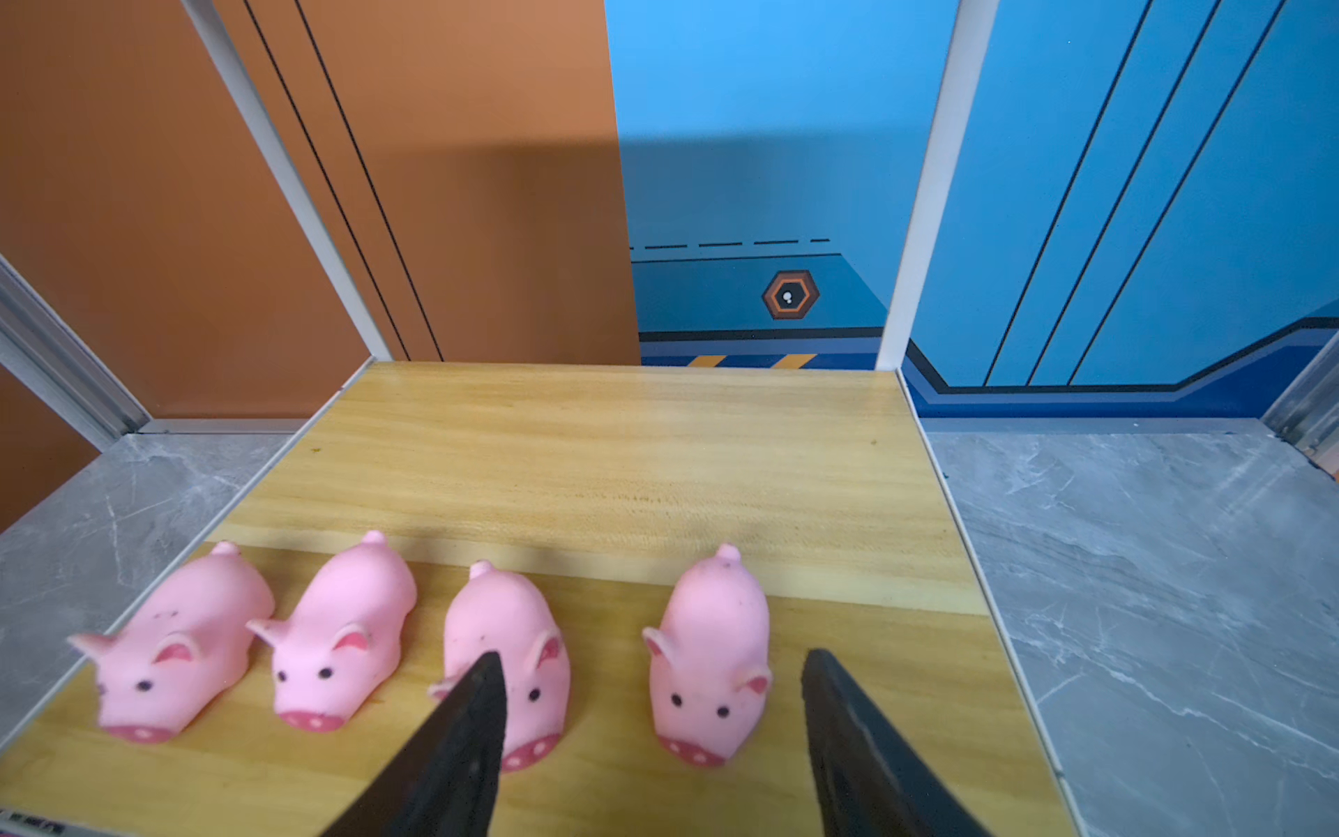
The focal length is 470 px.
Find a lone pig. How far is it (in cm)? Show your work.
Location: (706, 653)
Endpoints: (650, 664), (768, 648)
Size in pixels = sqrt((768 - 650)^2 + (664 - 648)^2) = 119 px
Physical size: about 3.1 cm
Distance from the camera = focal length * physical size / size in pixels = 470 * 3.1 / 119 = 12.2 cm
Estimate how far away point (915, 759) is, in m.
0.065
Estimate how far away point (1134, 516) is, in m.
0.347
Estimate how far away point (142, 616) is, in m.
0.138
